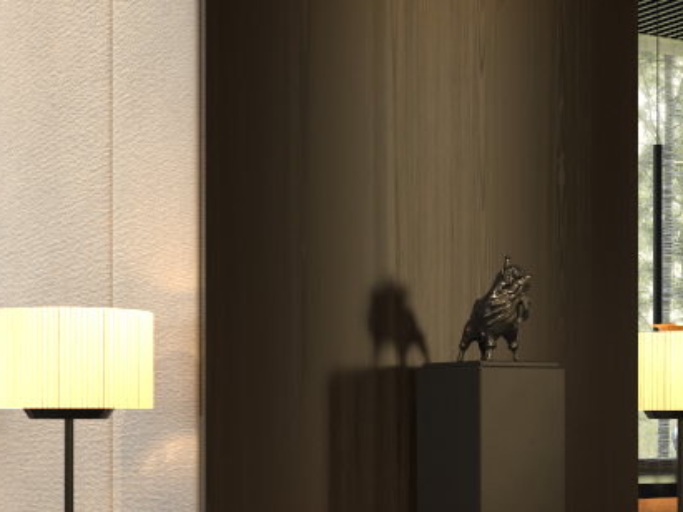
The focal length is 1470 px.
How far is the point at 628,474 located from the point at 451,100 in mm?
1069

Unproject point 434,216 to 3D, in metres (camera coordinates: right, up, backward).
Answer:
(0.22, 0.09, -3.57)

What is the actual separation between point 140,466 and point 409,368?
69 centimetres

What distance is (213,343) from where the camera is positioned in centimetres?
322

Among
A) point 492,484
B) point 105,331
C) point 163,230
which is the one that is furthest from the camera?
point 163,230

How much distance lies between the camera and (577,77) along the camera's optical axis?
385cm

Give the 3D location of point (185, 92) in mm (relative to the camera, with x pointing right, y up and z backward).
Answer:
(-359, 372, -3410)

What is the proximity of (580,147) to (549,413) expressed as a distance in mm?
813

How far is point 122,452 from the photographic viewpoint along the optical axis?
3.62 metres

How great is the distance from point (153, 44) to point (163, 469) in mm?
1016

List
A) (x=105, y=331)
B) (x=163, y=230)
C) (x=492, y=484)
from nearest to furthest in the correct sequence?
(x=105, y=331), (x=492, y=484), (x=163, y=230)

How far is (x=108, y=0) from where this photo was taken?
3.82 metres

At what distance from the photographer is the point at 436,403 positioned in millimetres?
3365

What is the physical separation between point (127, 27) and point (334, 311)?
0.92 metres

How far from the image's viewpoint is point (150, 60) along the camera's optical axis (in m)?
3.58

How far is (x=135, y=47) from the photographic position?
3.66m

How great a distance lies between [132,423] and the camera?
357cm

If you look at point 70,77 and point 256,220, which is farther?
point 70,77

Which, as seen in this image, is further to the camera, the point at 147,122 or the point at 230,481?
the point at 147,122

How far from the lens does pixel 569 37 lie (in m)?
3.84

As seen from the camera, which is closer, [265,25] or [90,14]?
[265,25]

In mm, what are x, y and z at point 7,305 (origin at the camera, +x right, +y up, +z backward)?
(-1003, -144, -4372)

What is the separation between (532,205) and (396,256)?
0.43 m
